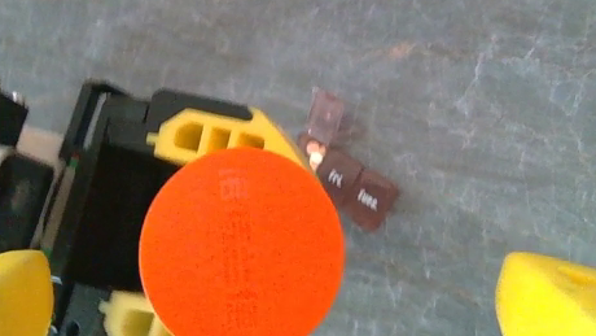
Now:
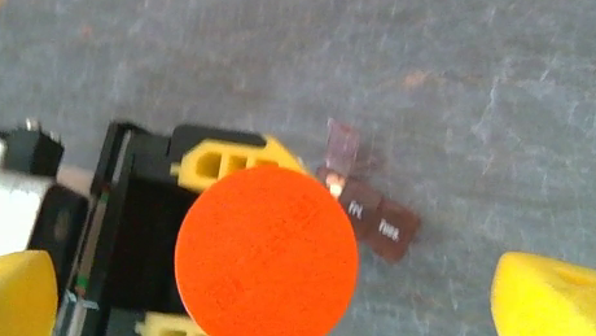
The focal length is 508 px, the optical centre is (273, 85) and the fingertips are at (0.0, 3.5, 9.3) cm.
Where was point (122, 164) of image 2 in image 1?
[94, 128]
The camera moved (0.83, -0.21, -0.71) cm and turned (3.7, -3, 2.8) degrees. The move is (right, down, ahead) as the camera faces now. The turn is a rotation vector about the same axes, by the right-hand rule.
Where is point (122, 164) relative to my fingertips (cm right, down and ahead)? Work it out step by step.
Match in image 1: (94, 128)
Lens distortion: small
Without the rotation = (94, 128) rotated by (-3.7, 3, -2.8) degrees = (125, 168)
Parallax in y = 168 − 164 = 4 px, too small to triangulate
Estimated depth ≈ 22.0 cm
Right of the camera = (x − centre x) × depth ÷ focal length = (122 − 273) × 22.0 ÷ 508 = -6.5 cm
Down from the camera = (y − centre y) × depth ÷ focal length = (164 − 85) × 22.0 ÷ 508 = 3.4 cm
Offset = (right, down, depth) − fingertips = (-6.5, 3.4, 22.0) − (0.0, 3.5, 9.3) = (-6.5, -0.1, 12.7) cm
If I closed now, would that point be between the fingertips? no
